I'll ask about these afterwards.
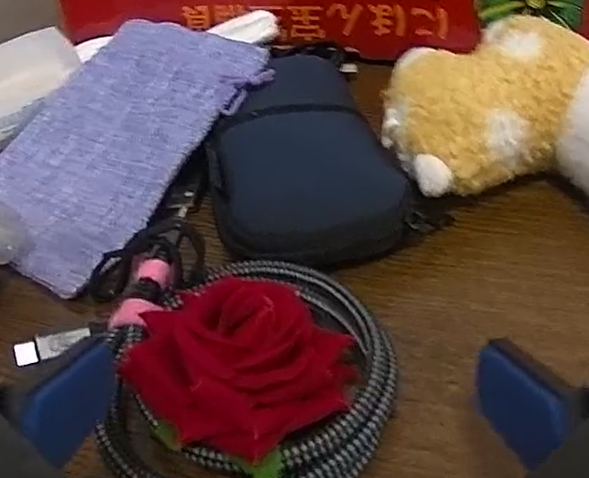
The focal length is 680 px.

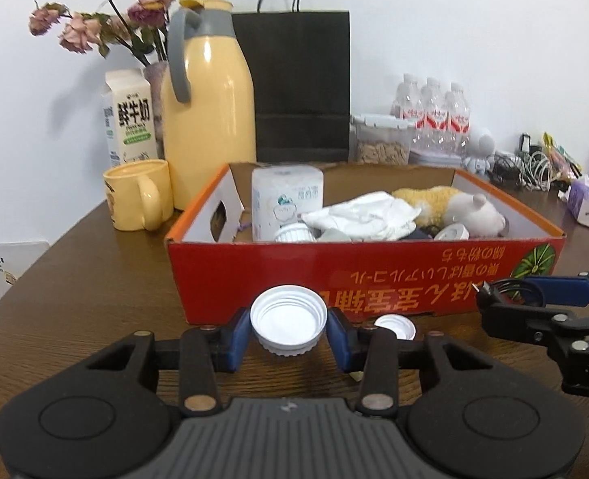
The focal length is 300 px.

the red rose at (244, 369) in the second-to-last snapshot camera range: 7 inches
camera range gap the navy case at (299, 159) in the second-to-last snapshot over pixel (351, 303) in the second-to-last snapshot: 2 inches
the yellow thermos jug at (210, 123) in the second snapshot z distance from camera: 15 inches
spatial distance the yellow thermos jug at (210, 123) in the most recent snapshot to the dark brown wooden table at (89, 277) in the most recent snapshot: 10 inches
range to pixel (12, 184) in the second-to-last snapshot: 11 inches
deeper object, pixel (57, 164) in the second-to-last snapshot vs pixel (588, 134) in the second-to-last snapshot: pixel (57, 164) in the second-to-last snapshot
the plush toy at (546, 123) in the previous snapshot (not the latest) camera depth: 10 inches
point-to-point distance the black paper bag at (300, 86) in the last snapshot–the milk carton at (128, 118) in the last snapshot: 12 inches
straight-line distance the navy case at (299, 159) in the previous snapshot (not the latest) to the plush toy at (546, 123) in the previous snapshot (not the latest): 4 inches
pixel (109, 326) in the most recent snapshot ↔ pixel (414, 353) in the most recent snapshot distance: 9 inches
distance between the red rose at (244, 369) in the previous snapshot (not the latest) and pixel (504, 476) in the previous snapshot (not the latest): 3 inches
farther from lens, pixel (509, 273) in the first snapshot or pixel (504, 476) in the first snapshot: pixel (509, 273) in the first snapshot
